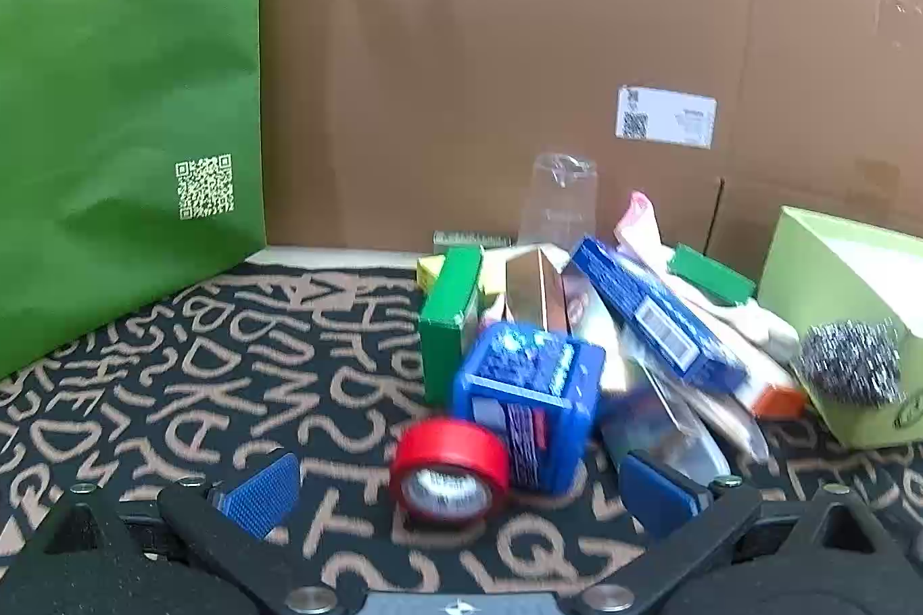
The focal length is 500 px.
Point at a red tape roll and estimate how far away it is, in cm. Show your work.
Position in the image: (448, 470)
Opposite edges: (390, 463), (509, 478)
Size in pixels = sqrt((509 - 390)**2 + (478 - 463)**2) = 120 px
Physical size ~ 4.5 cm
Distance from the camera = focal length * physical size / size in pixels = 500 * 4.5 / 120 = 18.8 cm
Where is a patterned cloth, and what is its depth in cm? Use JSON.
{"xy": [253, 363], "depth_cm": 27.6}
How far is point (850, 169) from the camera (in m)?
0.332
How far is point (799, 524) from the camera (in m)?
0.074
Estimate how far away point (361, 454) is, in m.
0.229
